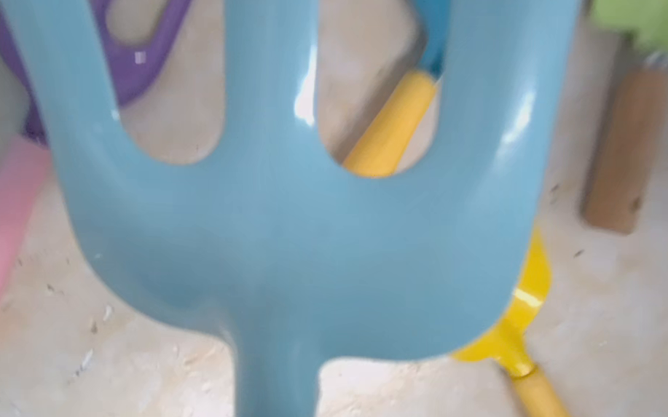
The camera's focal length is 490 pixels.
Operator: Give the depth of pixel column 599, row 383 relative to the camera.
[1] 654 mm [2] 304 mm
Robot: [2]
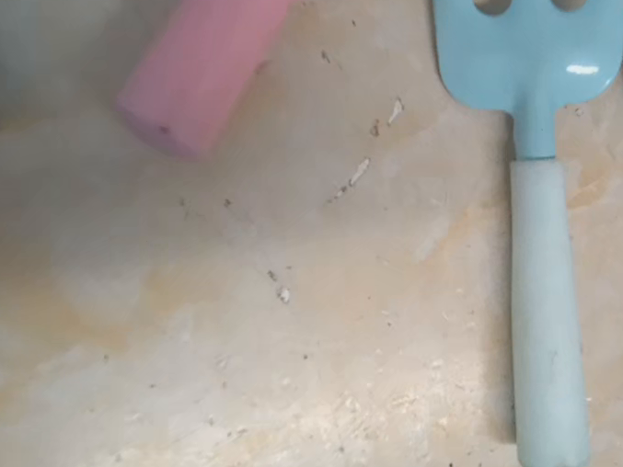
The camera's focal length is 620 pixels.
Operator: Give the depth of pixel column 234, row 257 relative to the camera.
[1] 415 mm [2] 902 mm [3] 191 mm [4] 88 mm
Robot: [3]
